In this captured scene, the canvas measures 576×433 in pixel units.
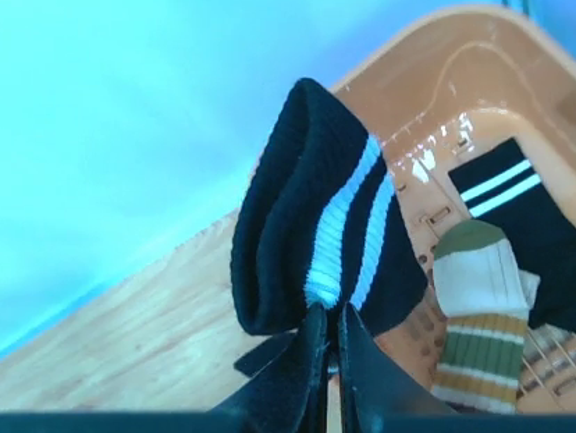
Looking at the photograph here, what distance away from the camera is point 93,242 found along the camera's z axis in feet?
2.293

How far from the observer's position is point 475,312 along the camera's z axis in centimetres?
47.1

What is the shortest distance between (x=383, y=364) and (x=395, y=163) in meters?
0.503

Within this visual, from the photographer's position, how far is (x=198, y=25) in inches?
20.04

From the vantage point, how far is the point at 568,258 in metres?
0.441

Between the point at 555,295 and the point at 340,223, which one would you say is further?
the point at 555,295

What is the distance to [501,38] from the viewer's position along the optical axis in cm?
43.7

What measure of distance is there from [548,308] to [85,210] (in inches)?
20.05

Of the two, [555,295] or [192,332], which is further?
[192,332]

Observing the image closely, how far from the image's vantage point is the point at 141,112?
562 mm

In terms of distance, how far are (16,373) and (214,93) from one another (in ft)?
1.700

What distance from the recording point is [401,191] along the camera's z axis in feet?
1.869

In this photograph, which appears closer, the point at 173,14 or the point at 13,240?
the point at 173,14

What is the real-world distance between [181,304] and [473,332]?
37.1 cm

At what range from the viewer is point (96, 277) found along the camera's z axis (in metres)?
0.766

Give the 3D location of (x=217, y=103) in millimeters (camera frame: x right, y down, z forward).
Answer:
(-73, -119, 585)

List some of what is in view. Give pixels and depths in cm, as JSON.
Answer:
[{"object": "black striped sock", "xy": [316, 212], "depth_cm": 14.5}]

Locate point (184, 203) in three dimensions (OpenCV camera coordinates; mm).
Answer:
(-129, -15, 693)
